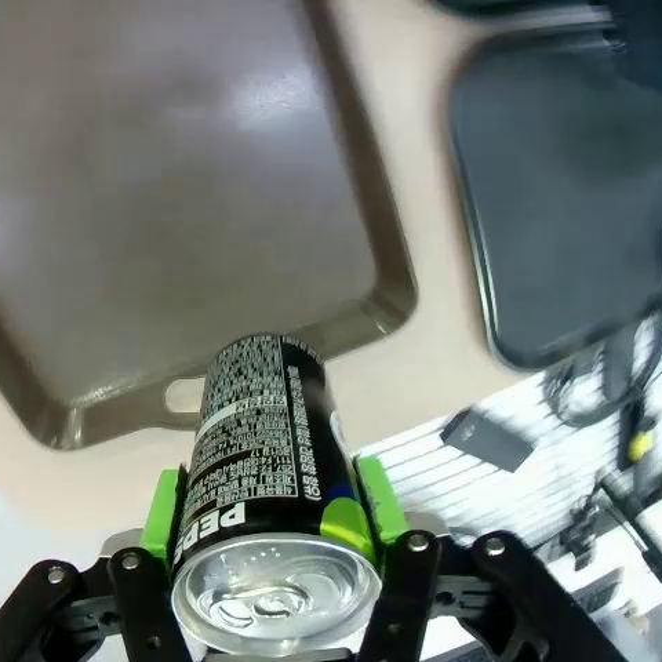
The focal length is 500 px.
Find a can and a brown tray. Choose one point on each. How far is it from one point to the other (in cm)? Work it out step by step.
Can: at (275, 575), depth ≈ 10.1 cm
Brown tray: at (137, 182), depth ≈ 28.0 cm
Offset in the image plane ≈ 17.0 cm
Depth offset = 28.0 - 10.1 = 17.9 cm
Total distance = √(offset in the image plane² + depth offset²) = √(17.0² + 17.9²) = 24.7 cm
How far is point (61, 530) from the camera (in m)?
0.428
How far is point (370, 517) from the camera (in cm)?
11.4
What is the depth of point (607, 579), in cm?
79.9
